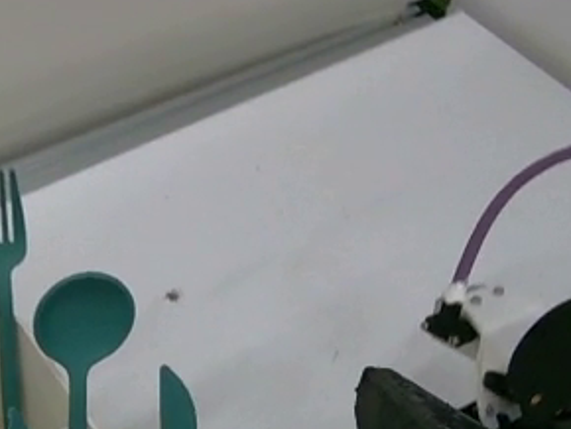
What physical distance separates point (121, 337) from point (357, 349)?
0.307 metres

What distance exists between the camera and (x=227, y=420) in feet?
1.718

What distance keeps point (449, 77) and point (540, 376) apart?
569 mm

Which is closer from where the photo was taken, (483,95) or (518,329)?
(518,329)

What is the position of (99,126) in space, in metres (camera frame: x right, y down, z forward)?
(-0.169, -0.080, 0.698)

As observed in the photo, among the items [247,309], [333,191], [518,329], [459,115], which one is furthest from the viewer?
[459,115]

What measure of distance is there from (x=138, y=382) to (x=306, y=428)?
121mm

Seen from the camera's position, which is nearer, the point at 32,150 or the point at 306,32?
the point at 32,150

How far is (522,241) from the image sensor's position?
2.331 feet

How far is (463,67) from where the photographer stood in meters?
0.869

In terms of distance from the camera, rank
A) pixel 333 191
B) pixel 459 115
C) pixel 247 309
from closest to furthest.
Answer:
pixel 247 309
pixel 333 191
pixel 459 115

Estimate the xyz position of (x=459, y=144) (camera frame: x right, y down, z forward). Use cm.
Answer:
(16.5, -6.5, 78.2)

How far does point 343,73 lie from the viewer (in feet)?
2.683

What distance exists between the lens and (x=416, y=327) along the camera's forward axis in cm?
61.8

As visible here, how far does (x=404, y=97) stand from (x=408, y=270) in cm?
22.5

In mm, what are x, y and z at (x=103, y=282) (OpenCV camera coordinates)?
(-72, 27, 299)

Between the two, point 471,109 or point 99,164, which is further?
point 471,109

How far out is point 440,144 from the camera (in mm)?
776

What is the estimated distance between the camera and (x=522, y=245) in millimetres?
707

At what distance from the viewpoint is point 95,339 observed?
1.010 feet

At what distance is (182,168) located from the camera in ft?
2.217

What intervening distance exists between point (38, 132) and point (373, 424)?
0.575 m

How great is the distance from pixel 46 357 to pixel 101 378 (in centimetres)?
20.2
